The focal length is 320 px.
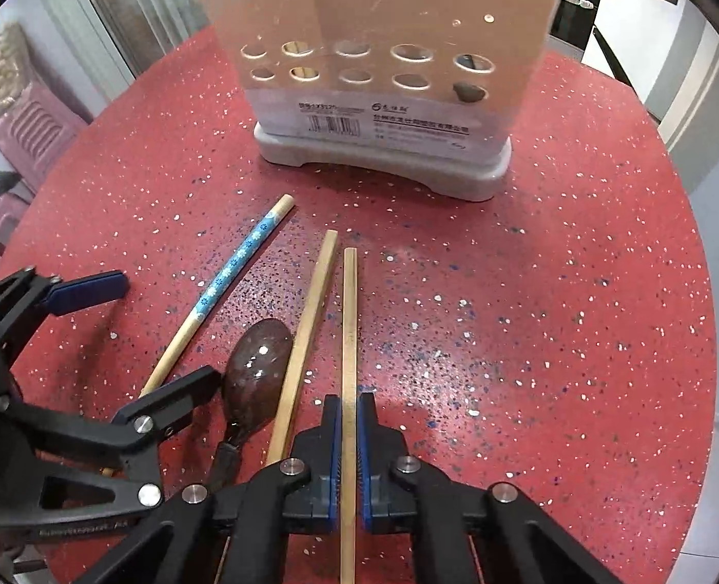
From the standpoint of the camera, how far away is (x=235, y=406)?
0.12 metres

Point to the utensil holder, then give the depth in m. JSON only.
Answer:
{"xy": [380, 73], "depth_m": 0.112}

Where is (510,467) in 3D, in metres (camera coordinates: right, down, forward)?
(0.068, 0.075, 0.111)

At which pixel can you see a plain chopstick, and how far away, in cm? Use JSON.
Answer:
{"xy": [349, 309], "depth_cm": 14.4}

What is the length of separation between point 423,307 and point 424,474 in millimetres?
86

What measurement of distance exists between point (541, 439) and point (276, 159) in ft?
0.70

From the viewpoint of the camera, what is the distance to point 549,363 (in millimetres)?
129

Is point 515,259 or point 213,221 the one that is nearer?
point 515,259

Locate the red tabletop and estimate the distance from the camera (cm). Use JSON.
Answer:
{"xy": [534, 309], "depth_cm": 14.0}

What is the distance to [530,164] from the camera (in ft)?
0.59

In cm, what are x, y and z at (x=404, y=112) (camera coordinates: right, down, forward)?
(2.1, -8.4, 12.9)

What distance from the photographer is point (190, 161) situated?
205 mm

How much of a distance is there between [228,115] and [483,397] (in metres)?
0.28

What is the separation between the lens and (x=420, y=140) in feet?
0.47

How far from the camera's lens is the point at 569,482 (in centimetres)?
10.4

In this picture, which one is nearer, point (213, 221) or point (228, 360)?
point (228, 360)

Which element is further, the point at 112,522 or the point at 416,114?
the point at 416,114

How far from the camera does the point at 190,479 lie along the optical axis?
11.6 centimetres

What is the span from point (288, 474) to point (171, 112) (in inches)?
13.74

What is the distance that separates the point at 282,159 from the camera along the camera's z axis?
0.599 ft
